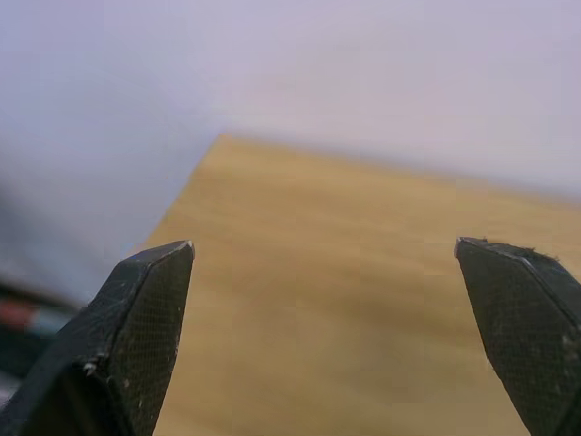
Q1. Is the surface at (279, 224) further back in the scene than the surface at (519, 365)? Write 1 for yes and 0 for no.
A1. 1

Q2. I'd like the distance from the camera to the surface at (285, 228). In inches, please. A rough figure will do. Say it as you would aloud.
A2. ten inches

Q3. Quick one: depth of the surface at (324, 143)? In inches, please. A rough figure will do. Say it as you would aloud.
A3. eleven inches

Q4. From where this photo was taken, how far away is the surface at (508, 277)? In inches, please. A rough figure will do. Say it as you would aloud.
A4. three inches

